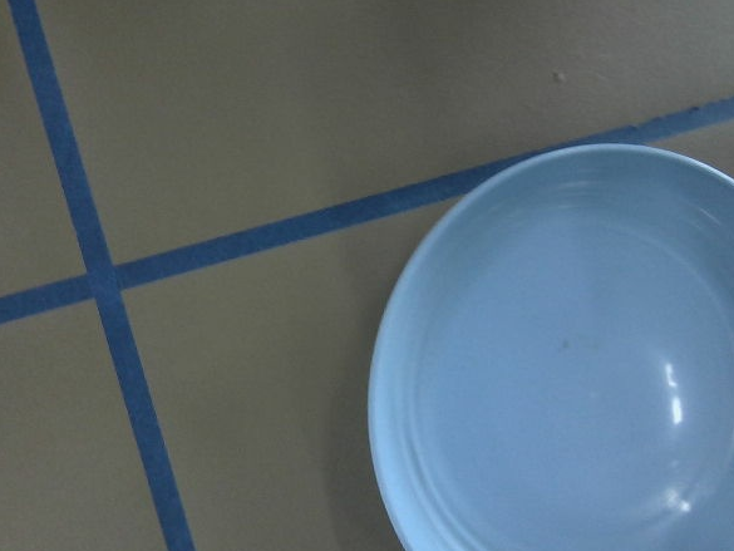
How far are the spot at [343, 342] and the spot at [226, 219] from each other? [millimetres] A rough figure will do. Answer in JSON. Answer: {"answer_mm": 69}
Guess how far the spot at [343, 342] is from the lens. [millimetres] A rough figure will do. Answer in JSON. Answer: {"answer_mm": 242}
Estimate the distance between the camera and the spot at [338, 210]. [millimetres] A rough figure will do. Answer in JSON. Answer: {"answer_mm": 242}
How far does the camera sit from the spot at [507, 345]? [millimetres] A rough figure will do. Answer in JSON. Answer: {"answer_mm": 241}
The spot at [286, 39] is how far from the camera? [millimetres] A rough figure will do. Answer in JSON. Answer: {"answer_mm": 240}
